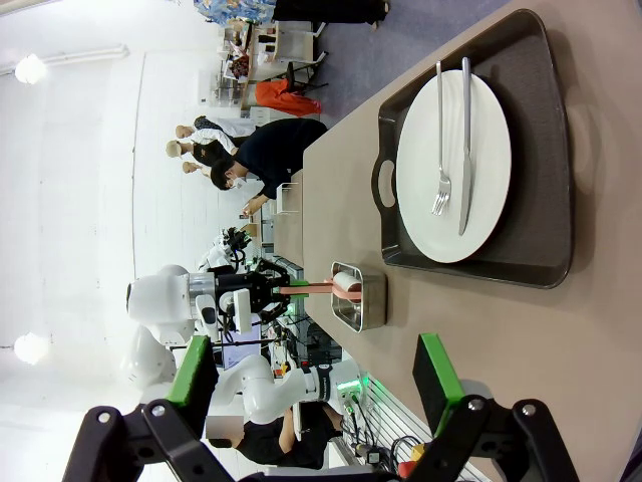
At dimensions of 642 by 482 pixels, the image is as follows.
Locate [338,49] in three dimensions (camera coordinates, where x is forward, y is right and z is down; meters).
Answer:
(3.392, 0.167, -2.048)

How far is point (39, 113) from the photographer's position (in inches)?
134.51

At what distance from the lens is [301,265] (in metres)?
2.221

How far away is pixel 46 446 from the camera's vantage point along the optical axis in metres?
3.083

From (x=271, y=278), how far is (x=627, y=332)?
58.6cm

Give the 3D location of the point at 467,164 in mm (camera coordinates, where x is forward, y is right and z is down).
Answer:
(421, 181, -103)

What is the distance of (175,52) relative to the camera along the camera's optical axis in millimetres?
3908

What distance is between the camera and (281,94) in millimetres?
3996

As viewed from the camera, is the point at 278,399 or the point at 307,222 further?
the point at 307,222

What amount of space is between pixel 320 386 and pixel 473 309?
2.644 ft

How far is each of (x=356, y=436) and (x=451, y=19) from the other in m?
2.078

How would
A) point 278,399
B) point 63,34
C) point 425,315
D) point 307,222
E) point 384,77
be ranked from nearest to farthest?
point 425,315
point 278,399
point 307,222
point 384,77
point 63,34

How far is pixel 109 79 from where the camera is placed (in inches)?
145.29

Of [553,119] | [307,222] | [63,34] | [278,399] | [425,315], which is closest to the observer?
[553,119]

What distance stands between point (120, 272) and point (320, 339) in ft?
9.316

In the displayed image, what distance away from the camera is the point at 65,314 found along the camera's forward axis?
3694 millimetres

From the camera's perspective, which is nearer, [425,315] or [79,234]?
[425,315]

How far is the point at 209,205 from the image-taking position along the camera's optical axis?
4170 mm

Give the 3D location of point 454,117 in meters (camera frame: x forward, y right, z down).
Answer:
(0.445, 0.178, -0.173)

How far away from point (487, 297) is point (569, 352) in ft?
0.462

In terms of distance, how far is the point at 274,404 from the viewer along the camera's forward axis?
1063 mm

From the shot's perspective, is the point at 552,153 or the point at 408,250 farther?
the point at 408,250

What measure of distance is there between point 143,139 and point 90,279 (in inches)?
72.02
